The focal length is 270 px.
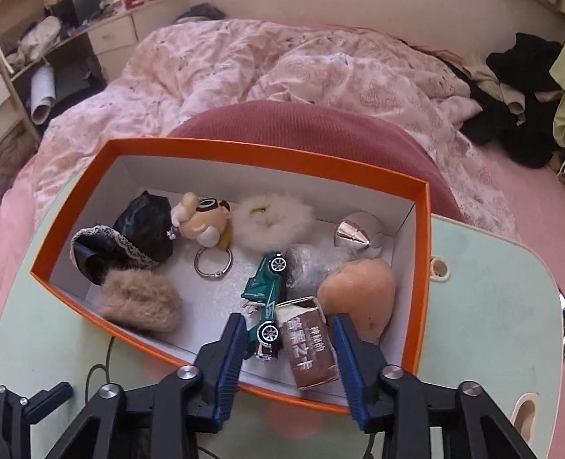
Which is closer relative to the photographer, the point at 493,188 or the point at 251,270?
the point at 251,270

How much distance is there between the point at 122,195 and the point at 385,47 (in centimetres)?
78.4

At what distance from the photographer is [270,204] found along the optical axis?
0.182 metres

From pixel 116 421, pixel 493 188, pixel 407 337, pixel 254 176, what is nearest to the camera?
pixel 116 421

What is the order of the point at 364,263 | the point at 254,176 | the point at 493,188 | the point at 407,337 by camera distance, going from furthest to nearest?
the point at 493,188 > the point at 254,176 > the point at 364,263 > the point at 407,337

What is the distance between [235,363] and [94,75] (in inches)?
72.85

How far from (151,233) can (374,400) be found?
6.72 inches

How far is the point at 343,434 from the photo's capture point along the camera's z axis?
128mm

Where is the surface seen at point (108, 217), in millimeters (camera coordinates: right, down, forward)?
(-150, -13, 198)

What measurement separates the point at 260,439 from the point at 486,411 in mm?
133

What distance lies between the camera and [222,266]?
0.595ft

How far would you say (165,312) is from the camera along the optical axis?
0.153 m

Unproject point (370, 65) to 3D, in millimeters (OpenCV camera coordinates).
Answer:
(174, -338, 459)

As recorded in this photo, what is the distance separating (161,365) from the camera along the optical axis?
0.468 feet

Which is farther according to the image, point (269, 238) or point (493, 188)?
point (493, 188)

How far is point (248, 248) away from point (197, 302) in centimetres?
5.1

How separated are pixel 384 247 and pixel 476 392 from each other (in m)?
0.129

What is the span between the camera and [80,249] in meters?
0.147

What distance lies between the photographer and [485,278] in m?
0.177

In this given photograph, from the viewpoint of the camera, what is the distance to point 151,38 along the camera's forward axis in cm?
63.4

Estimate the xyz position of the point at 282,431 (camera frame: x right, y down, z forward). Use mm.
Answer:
(-1, 122, 131)

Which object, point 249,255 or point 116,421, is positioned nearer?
point 116,421

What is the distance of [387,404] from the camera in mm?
61
